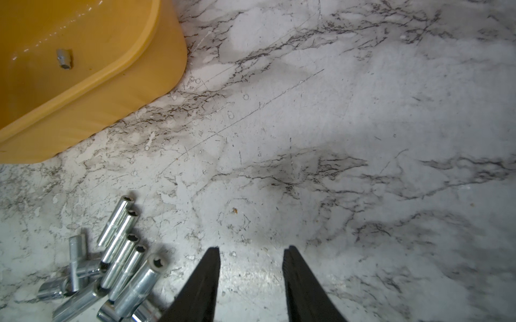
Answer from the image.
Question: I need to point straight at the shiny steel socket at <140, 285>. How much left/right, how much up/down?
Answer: left 3.8 inches; down 2.9 inches

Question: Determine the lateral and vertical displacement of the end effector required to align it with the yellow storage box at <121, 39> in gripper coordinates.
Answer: left 5.9 inches; up 4.2 inches

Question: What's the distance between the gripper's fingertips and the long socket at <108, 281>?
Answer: approximately 6.3 inches

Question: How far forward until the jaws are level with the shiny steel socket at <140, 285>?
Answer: approximately 1.1 inches

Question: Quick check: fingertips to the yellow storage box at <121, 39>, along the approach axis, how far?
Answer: approximately 6.8 inches

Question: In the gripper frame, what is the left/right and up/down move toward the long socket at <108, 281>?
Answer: left 5.2 inches; down 3.2 inches

